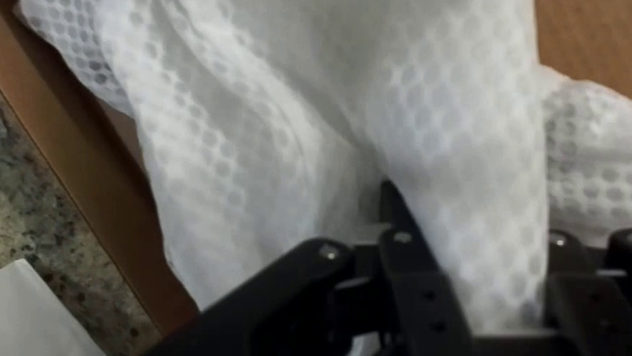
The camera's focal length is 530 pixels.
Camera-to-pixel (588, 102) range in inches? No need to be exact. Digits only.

6

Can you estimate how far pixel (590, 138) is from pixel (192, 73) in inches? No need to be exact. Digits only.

5

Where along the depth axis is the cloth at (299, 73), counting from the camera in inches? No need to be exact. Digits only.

6

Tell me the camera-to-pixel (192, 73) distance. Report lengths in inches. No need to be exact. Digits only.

7

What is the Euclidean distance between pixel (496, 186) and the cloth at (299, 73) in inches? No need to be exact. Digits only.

3

